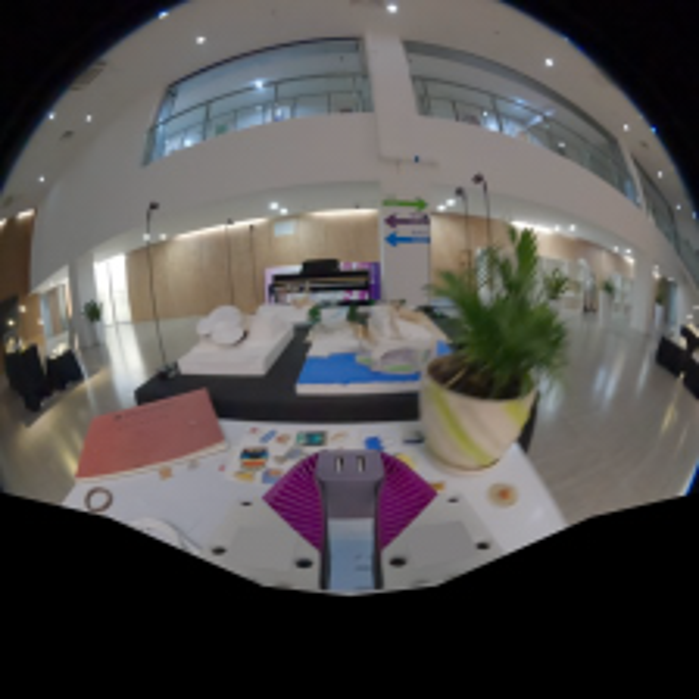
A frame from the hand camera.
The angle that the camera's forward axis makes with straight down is 71 deg.
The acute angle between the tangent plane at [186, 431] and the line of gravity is 89 deg.
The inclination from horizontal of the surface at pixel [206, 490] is 0 deg.
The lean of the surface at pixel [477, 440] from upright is 6 deg.
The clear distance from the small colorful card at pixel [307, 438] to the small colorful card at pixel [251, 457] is 5.9cm.
